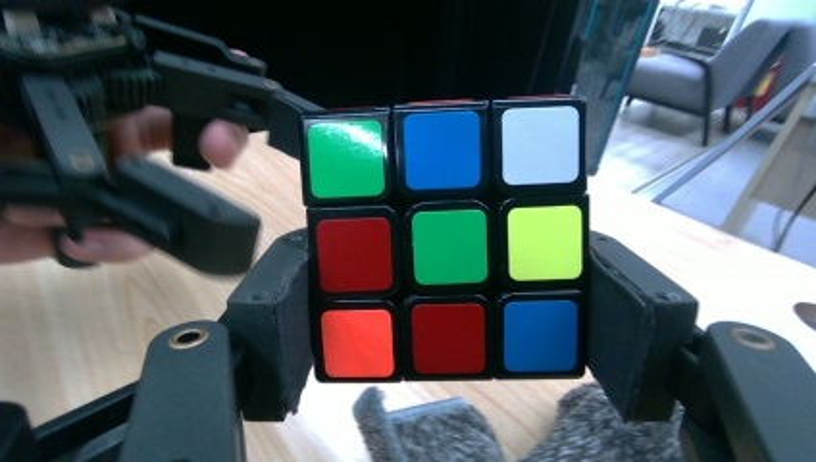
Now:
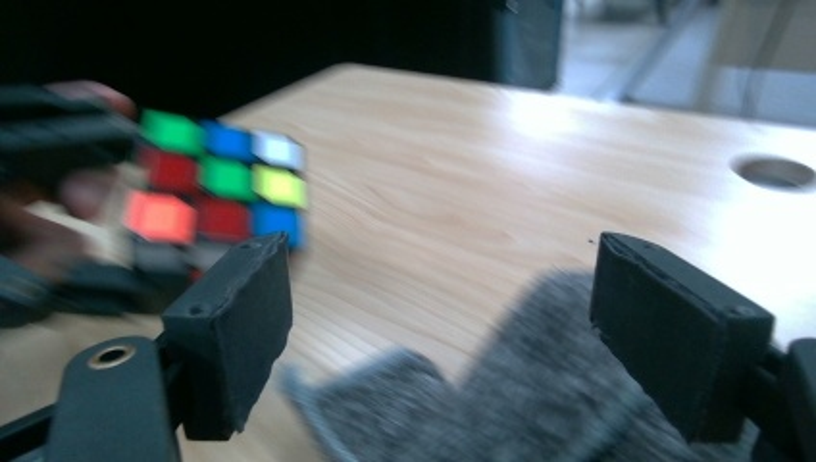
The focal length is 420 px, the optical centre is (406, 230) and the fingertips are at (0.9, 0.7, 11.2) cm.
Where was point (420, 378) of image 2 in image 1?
[475, 433]
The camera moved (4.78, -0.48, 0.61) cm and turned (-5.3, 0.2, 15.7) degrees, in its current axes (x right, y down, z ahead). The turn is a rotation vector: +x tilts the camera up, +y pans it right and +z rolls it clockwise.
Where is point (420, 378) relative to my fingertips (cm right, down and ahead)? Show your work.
Match in image 1: (475, 433)
Lens distortion: small
Corrected for the turn = (475, 433) rotated by (5.3, -0.2, -15.7) degrees = (516, 363)
Disparity in x = 516 - 420 = 96 px
Pixels from centre = 516 - 406 = 110 px
Depth = (focal length * move right - pixels from centre * move ahead) / disparity = (420 * 4.78 - 110 * 0.61) / 96 = (2007.6 - 67.1) / 96 = 1940.5 / 96 = 20.2 cm
Right of the camera = (x - centre x) * depth / focal length = (420 - 406) * 20.2 / 420 = 0.7 cm
Down from the camera = (y - centre y) * depth / focal length = (378 - 230) * 20.2 / 420 = 7.1 cm
Offset = (right, down, depth) - fingertips = (0.7, 7.1, 20.2) - (0.9, 0.7, 11.2) = (-0.2, 6.4, 9.0) cm
Between the fingers? no
